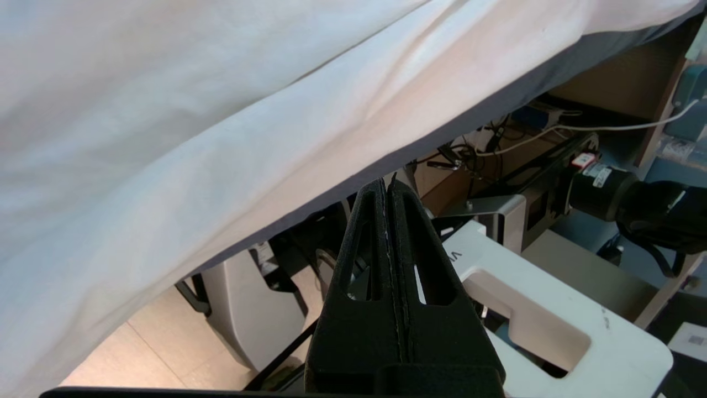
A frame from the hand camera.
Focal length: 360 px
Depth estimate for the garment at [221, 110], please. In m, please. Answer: I'd say 0.17 meters.
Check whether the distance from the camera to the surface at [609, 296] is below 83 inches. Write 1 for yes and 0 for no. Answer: 1
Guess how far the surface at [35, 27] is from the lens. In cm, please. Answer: Close to 13 centimeters.
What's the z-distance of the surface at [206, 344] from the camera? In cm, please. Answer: I'd say 105 centimeters.
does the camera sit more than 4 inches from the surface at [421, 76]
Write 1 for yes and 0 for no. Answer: 1
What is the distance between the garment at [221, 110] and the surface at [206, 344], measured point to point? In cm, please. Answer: It comes to 106 centimeters.
